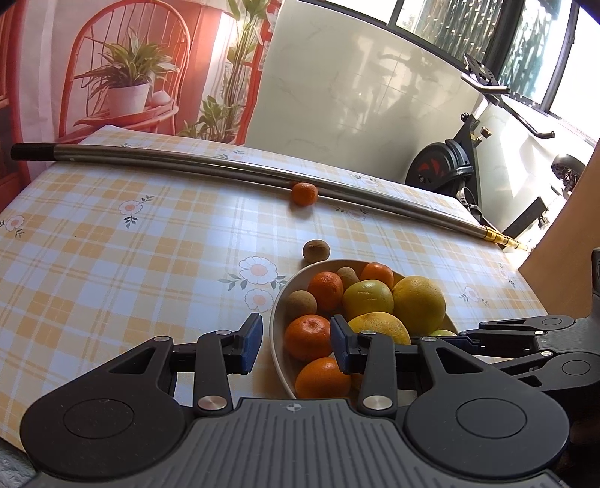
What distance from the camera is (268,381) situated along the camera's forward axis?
194 millimetres

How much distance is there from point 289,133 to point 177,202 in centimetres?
122.3

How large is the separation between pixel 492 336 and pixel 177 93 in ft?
3.082

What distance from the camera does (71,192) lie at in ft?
0.918

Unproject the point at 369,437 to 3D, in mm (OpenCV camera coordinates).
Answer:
(16, 38, 48)

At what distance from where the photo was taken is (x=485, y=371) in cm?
6.2

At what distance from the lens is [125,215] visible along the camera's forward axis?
0.281 meters

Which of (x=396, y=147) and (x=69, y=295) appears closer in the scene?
(x=69, y=295)

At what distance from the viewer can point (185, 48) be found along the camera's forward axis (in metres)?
0.622

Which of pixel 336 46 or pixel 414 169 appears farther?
pixel 414 169

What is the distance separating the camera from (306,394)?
0.554 feet

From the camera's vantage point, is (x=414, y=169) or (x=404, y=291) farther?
(x=414, y=169)

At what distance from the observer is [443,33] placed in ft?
3.751

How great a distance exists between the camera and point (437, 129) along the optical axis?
1.431 meters

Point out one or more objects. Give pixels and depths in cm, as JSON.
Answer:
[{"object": "long pole", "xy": [187, 160], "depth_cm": 37.0}, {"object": "counter", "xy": [112, 240], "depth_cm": 24.9}]

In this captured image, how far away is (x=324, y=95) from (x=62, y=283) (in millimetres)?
1427

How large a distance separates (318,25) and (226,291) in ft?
4.563

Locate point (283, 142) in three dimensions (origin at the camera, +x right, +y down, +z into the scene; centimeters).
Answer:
(-6.1, -59.5, 142.8)
